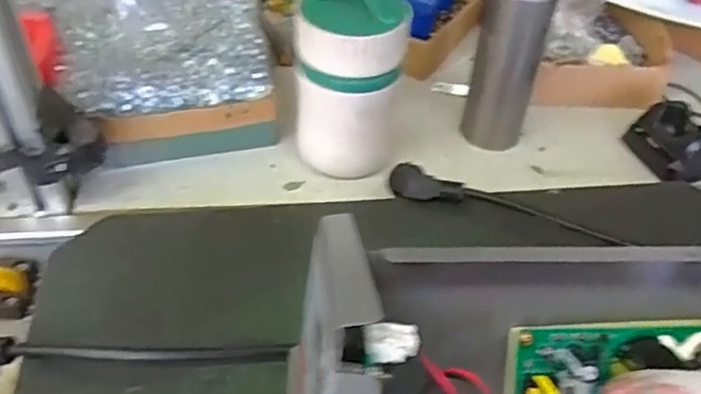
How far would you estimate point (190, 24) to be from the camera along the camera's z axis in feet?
2.22

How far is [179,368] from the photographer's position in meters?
0.44

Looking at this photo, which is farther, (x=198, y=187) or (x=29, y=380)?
(x=198, y=187)

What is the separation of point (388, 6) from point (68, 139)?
28.4 centimetres

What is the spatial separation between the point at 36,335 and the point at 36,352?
0.048 feet

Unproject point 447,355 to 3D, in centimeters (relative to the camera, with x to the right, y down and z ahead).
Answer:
(4.4, 7.2, 28.8)

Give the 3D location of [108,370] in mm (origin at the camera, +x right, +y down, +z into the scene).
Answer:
(-160, 115, 434)

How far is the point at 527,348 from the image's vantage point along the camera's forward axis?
28.1 centimetres

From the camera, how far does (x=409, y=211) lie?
0.56m

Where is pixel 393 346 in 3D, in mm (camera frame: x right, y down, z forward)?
(15, 50, 214)

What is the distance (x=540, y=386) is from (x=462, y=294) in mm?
53

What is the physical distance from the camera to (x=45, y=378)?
426mm

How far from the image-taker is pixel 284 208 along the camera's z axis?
1.796 ft

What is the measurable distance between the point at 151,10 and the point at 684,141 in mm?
547

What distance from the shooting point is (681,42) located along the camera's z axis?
77.7cm

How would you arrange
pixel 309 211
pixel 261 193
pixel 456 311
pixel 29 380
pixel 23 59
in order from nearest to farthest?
1. pixel 456 311
2. pixel 29 380
3. pixel 23 59
4. pixel 309 211
5. pixel 261 193

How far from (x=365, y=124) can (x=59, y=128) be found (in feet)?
0.83

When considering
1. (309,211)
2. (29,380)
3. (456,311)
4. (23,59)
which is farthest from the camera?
(309,211)

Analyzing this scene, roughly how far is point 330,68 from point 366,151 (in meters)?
0.10

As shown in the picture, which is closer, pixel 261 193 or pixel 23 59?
pixel 23 59

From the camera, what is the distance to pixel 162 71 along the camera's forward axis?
0.61 meters

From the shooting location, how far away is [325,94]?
22.53 inches
